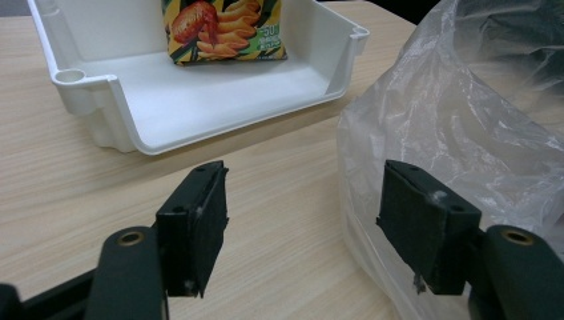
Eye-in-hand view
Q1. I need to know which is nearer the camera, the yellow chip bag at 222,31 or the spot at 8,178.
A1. spot at 8,178

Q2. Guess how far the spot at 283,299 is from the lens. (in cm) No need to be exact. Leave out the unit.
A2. 19

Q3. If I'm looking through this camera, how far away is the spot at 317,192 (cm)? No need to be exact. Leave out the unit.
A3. 25

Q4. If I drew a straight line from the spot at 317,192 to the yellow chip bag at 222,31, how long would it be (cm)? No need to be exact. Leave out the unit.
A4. 21

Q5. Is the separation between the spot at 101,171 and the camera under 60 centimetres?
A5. yes

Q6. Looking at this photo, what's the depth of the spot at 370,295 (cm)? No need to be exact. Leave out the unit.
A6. 20

